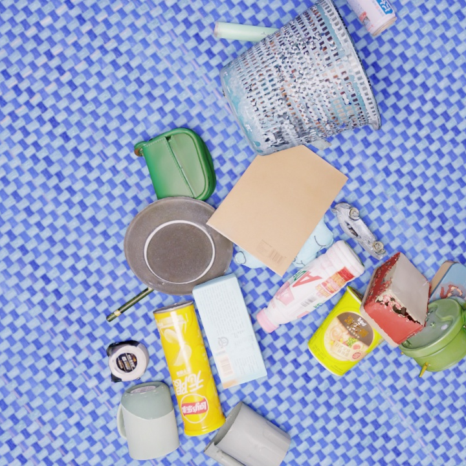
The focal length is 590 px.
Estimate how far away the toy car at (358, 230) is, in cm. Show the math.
Edge pixels: (338, 203), (380, 259)
Real span ≈ 11.9 cm
Span in pixels = √((380 − 338)² + (259 − 203)²) = 70 px
Distance from the camera = focal length × real span ÷ span in pixels = 590 × 11.9 ÷ 70 = 100.3 cm
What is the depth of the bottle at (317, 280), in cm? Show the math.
Edge pixels: (260, 325), (355, 253)
Real span ≈ 20.0 cm
Span in pixels = √((355 − 260)² + (325 − 253)²) = 119 px
Distance from the camera = focal length × real span ÷ span in pixels = 590 × 20.0 ÷ 119 = 99.2 cm
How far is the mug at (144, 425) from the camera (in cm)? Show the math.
Edge pixels: (148, 382), (148, 459)
Real span ≈ 12.9 cm
Span in pixels = 459 − 382 = 77 px
Distance from the camera = focal length × real span ÷ span in pixels = 590 × 12.9 ÷ 77 = 98.8 cm
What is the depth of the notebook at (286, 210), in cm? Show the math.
Edge pixels: (313, 151), (243, 249)
Real span ≈ 20.0 cm
Span in pixels = √((313 − 243)² + (249 − 151)²) = 120 px
Distance from the camera = focal length × real span ÷ span in pixels = 590 × 20.0 ÷ 120 = 98.3 cm
